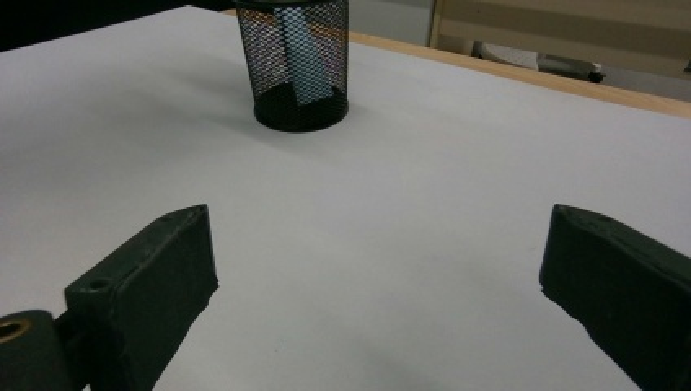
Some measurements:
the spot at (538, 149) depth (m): 0.268
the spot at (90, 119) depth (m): 0.303
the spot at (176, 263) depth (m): 0.072
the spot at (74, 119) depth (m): 0.303
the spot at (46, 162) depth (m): 0.256
